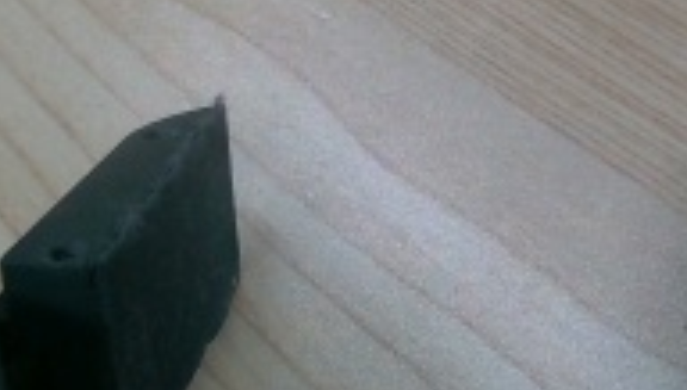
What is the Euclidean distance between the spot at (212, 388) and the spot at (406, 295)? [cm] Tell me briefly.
I get 2.7 cm.
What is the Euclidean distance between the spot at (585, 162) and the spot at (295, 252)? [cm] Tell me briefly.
I get 4.3 cm.
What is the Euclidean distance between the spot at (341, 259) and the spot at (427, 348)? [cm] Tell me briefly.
I get 1.7 cm.
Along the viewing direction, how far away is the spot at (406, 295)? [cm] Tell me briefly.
About 10.5 cm from the camera.
